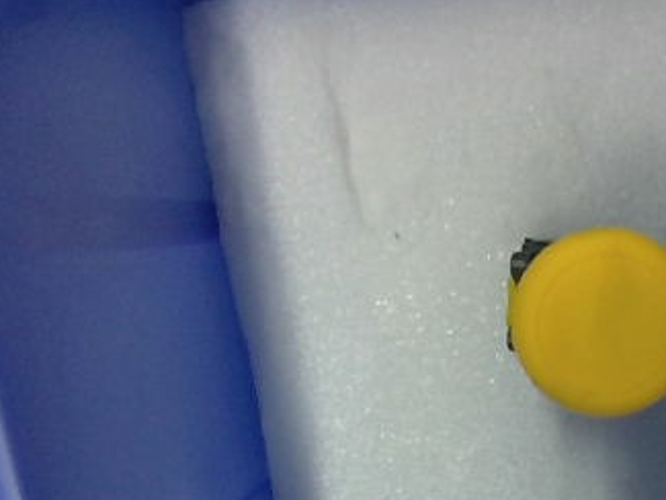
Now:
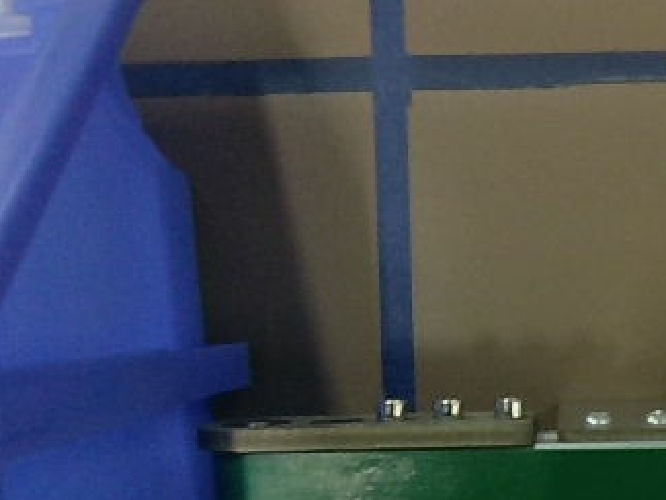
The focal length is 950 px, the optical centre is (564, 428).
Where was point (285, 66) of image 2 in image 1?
out of view
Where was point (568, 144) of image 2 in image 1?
out of view
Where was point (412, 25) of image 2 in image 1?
out of view
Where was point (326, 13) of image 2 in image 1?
out of view
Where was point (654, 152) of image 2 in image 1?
out of view
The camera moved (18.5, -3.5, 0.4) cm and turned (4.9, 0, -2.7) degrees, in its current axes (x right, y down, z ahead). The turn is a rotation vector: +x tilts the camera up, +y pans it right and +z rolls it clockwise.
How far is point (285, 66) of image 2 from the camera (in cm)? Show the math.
Same point in image 1: out of view, so can't triangulate
Estimated depth ~ 28.4 cm
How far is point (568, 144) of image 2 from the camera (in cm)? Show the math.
Same point in image 1: out of view, so can't triangulate
Estimated depth ~ 28.5 cm
